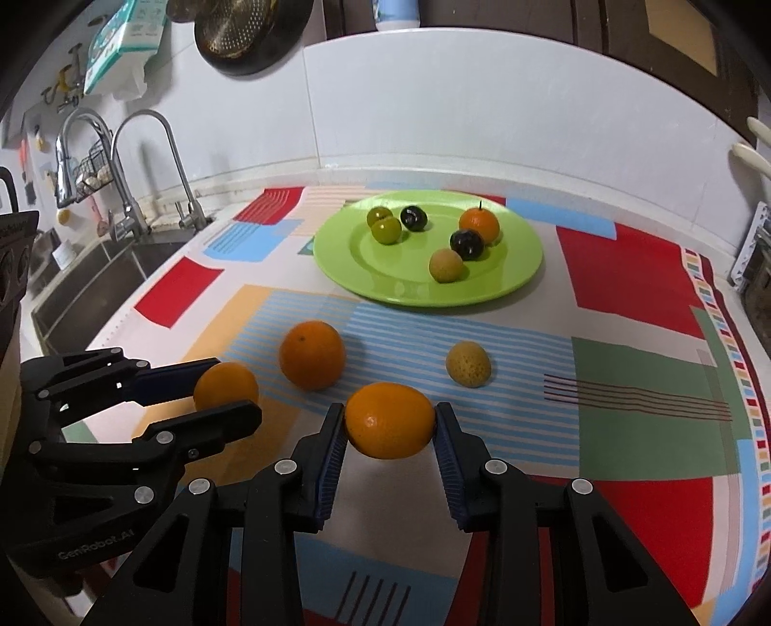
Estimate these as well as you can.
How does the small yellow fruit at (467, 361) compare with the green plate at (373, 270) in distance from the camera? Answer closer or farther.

closer

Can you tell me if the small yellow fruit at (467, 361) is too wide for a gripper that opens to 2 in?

no

